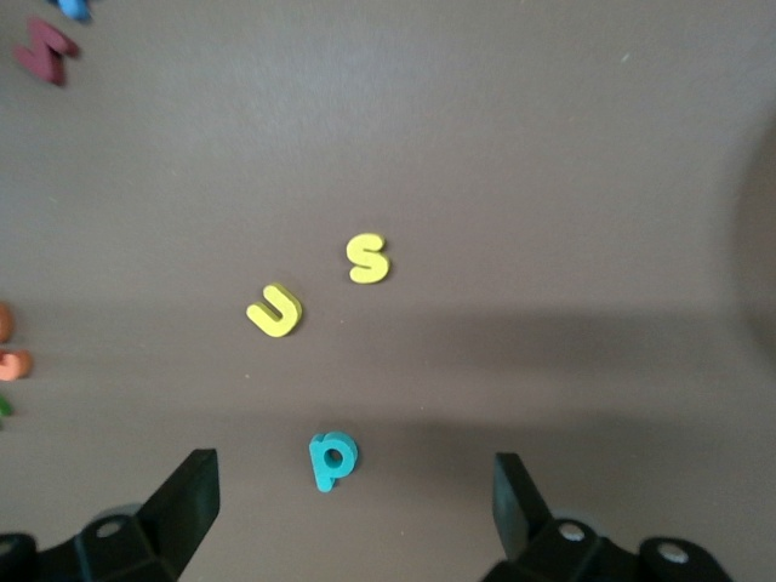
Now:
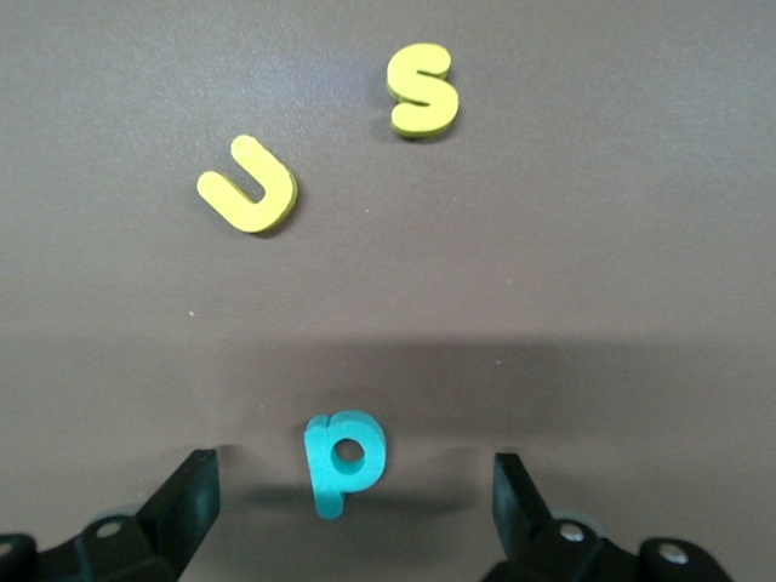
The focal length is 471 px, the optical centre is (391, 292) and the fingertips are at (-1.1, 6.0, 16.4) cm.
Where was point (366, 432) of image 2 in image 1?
[343, 446]
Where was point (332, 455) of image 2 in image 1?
[324, 457]
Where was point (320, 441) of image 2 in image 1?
[317, 450]
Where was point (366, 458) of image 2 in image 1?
[344, 460]
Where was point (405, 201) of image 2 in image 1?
[363, 317]
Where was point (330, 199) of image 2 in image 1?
[321, 317]
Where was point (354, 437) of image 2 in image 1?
[336, 448]
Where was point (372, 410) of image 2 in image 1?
[349, 432]
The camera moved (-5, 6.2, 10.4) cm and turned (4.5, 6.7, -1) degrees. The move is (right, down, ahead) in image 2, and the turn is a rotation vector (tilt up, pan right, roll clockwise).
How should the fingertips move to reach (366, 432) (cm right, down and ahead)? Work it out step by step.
In image 1: (343, 446)
Lens distortion: small
Corrected for the turn = (343, 446) rotated by (-4.5, -6.7, 1) degrees = (281, 490)
Disparity in x = 281 - 366 = -85 px
Pixels from centre = 281 - 391 = -110 px
Depth = (focal length · move right - pixels from centre · move ahead) / disparity = (471 · (-5) - (-110) · 10.4) / (-85) = (-2355 - (-1144)) / (-85) = -1211 / (-85) = 14.2 cm
Right of the camera = (x - centre x) · depth / focal length = (366 - 391) · 14.2 / 471 = -0.8 cm
Down from the camera = (y - centre y) · depth / focal length = (432 - 292) · 14.2 / 471 = 4.2 cm
From the fingertips = (right, down, depth) - fingertips = (-0.8, 4.2, 14.2) - (-1.1, 6.0, 16.4) = (0.3, -1.8, -2.2) cm
Between the fingers? no
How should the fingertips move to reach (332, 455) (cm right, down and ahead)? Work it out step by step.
In image 1: (324, 457)
Lens distortion: small
Corrected for the turn = (324, 457) rotated by (-4.5, -6.7, 1) degrees = (260, 503)
Disparity in x = 260 - 332 = -72 px
Pixels from centre = 260 - 391 = -131 px
Depth = (focal length · move right - pixels from centre · move ahead) / disparity = (471 · (-5) - (-131) · 10.4) / (-72) = (-2355 - (-1362.4)) / (-72) = -992.6 / (-72) = 13.8 cm
Right of the camera = (x - centre x) · depth / focal length = (332 - 391) · 13.8 / 471 = -1.7 cm
Down from the camera = (y - centre y) · depth / focal length = (455 - 292) · 13.8 / 471 = 4.8 cm
From the fingertips = (right, down, depth) - fingertips = (-1.7, 4.8, 13.8) - (-1.1, 6.0, 16.4) = (-0.6, -1.2, -2.6) cm
Between the fingers? maybe
